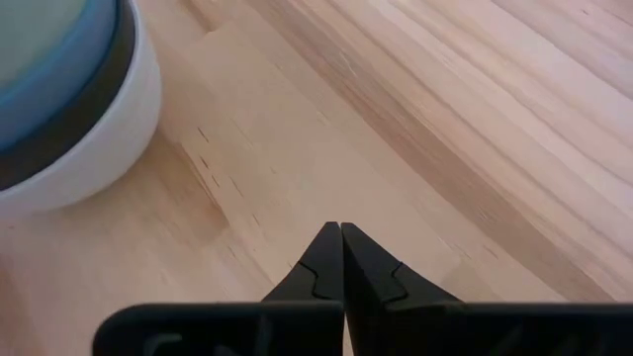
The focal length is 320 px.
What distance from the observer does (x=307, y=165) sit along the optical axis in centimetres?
21.0

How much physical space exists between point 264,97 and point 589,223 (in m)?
0.221

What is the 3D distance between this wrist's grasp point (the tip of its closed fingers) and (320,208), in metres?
0.091

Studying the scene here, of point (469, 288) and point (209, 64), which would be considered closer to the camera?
point (469, 288)

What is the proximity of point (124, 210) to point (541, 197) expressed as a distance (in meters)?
0.263

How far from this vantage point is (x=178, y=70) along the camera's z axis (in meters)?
0.244

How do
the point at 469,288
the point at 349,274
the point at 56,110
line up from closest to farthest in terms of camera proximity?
the point at 349,274 < the point at 56,110 < the point at 469,288

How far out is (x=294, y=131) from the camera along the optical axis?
22.0 centimetres

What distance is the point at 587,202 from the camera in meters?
0.193

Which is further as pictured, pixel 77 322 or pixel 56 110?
pixel 77 322

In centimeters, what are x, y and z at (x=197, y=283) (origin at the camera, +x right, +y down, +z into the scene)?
(-6.9, 6.1, 18.8)

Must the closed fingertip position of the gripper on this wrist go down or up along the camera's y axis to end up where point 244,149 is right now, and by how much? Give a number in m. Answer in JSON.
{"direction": "up", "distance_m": 0.039}

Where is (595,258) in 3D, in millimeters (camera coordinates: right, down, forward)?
(161, 45, 182)

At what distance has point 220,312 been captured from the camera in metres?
0.035

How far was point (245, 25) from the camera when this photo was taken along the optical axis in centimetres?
25.7

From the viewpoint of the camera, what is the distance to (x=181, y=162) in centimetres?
21.6

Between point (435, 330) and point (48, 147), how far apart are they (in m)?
0.159

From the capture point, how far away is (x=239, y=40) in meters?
0.251

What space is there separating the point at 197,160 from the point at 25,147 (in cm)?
9.6

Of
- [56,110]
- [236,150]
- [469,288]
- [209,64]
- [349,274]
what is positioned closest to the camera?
[349,274]

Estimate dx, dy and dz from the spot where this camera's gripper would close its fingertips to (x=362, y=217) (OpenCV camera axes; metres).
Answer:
(0.019, 0.004, 0.087)

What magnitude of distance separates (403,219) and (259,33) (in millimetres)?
180

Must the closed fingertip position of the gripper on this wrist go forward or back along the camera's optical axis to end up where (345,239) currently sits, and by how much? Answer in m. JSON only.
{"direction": "back", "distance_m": 0.019}

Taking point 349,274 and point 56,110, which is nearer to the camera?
point 349,274

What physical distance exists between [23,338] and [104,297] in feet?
0.158

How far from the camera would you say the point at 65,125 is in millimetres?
135

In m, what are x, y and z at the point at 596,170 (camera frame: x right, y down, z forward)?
(0.177, -0.006, 0.200)
